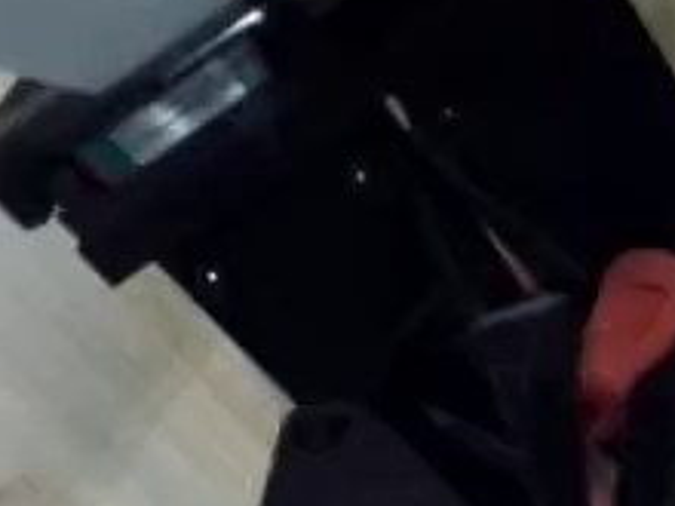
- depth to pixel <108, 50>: 15.9 centimetres
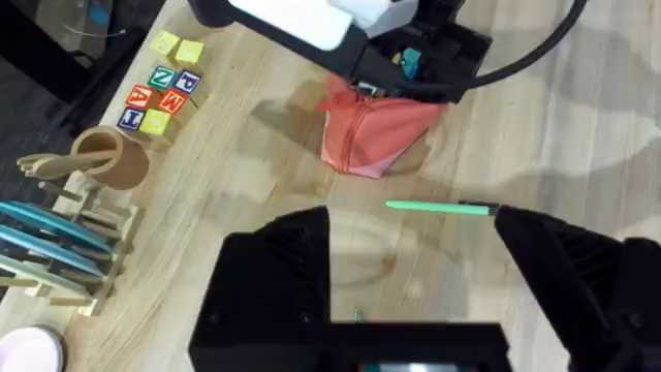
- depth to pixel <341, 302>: 40.7 centimetres
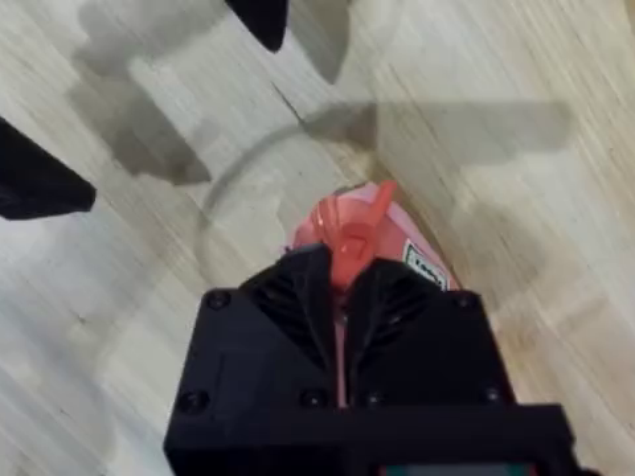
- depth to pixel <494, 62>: 30.1 centimetres
